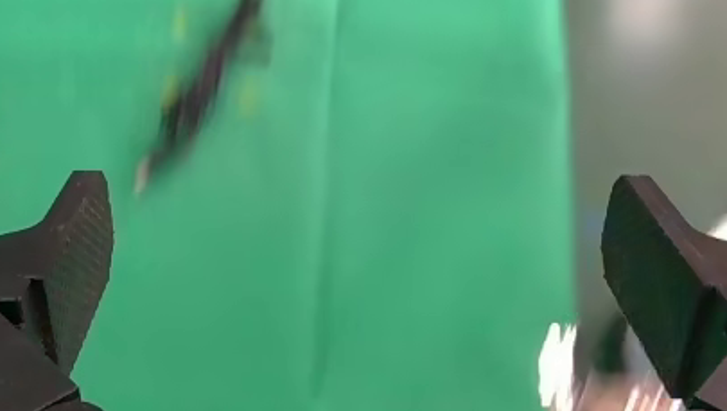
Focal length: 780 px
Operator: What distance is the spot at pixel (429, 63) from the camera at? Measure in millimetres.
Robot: Looks like 546mm.
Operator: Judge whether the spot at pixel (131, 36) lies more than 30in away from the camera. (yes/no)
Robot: No
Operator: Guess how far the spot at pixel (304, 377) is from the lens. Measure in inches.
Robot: I'd say 17.9in.
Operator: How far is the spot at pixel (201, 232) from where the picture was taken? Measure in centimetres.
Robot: 48.7cm or so.
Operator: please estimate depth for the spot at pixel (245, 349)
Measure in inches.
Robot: It's about 18.1in away.
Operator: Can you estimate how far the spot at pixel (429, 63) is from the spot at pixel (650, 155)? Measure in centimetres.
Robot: Around 16.1cm.
